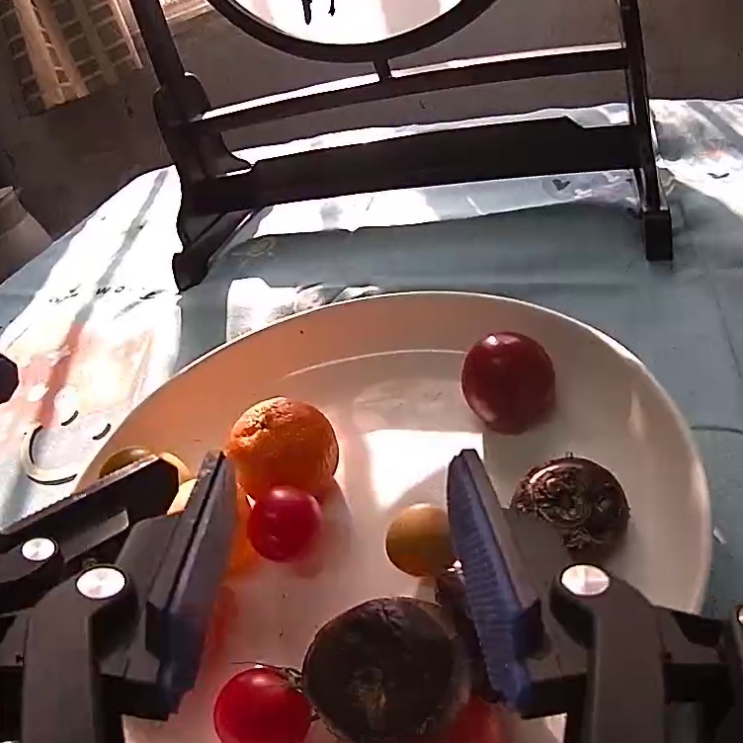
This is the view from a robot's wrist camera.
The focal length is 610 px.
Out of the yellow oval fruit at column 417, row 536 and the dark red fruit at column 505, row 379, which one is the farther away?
The dark red fruit

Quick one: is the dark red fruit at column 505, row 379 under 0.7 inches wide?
Nope

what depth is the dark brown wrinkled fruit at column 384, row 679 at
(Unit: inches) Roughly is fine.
5 inches

